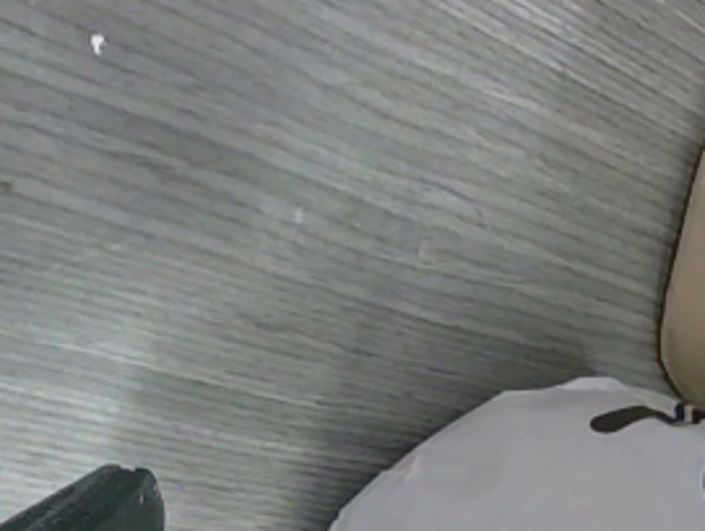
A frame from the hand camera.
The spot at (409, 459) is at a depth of 225 millimeters.
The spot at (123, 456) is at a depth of 205 millimeters.
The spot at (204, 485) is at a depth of 214 millimeters.
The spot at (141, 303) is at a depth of 199 millimeters.
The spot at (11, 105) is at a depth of 181 millimeters.
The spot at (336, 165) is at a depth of 210 millimeters.
